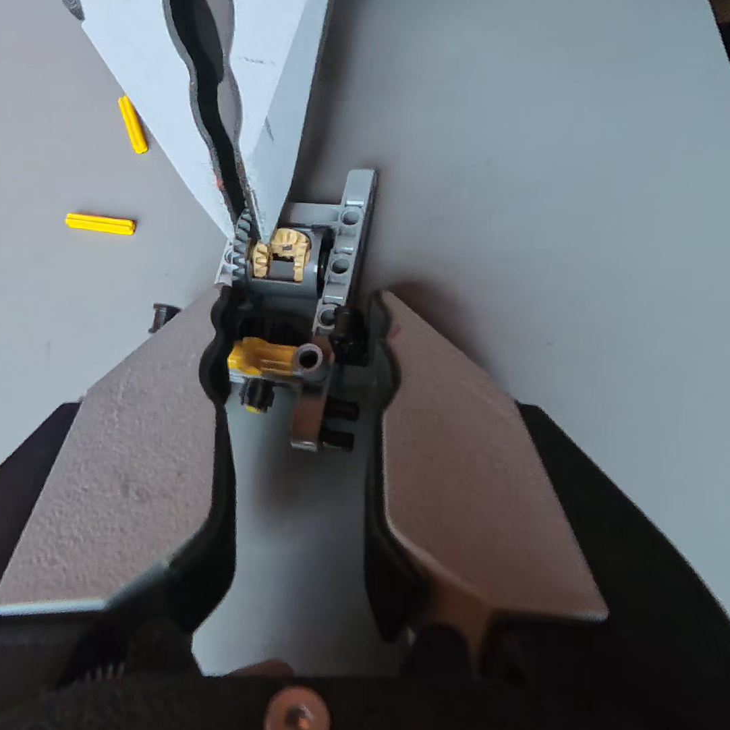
<question>If you measured from the camera, would point (x=463, y=403) or point (x=505, y=138) be closer? Reply in plain English.</question>
<answer>Point (x=463, y=403).</answer>
<question>Depth reading at point (x=597, y=90) in meters? Reply in plain English.</question>
<answer>I'd say 0.179 meters.</answer>
<question>Farther one, point (x=168, y=422) or the grey table seen at (x=531, y=185)? Reply in plain English.</question>
<answer>That's the grey table seen at (x=531, y=185).</answer>
